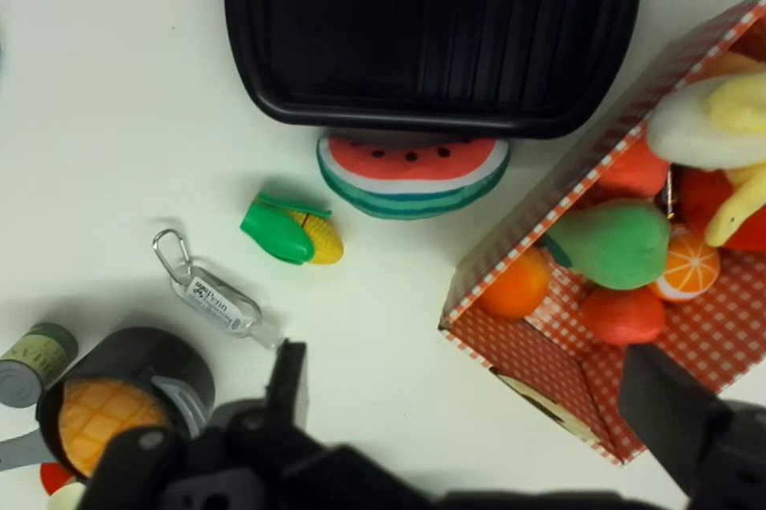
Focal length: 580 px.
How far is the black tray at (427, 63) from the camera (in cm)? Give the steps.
True span ≈ 24.6 cm
Edge pixels: (238, 69), (619, 69)
Apparent span = 619 - 238 = 381 px
Distance from the camera = focal length × true span / apparent span = 580 × 24.6 / 381 = 37.4 cm
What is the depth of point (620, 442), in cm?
40.8
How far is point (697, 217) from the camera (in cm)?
39.4
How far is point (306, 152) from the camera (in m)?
0.428
